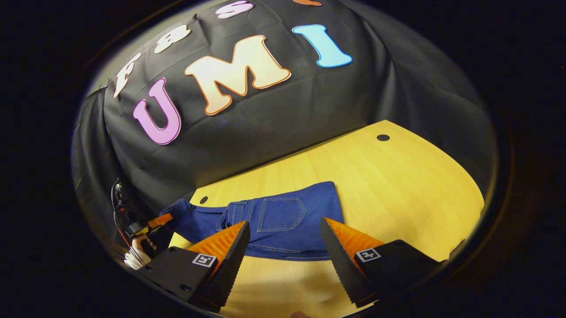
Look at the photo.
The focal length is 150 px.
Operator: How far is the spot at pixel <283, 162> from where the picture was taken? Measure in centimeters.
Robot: Around 60.0cm.
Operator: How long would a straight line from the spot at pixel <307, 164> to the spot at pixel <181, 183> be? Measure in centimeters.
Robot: 65.1cm
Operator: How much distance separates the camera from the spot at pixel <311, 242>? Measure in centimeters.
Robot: I'd estimate 27.0cm.
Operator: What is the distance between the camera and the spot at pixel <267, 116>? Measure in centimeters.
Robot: It's 49.7cm away.
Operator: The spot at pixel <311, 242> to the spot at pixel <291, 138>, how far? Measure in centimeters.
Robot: Roughly 43.7cm in a straight line.
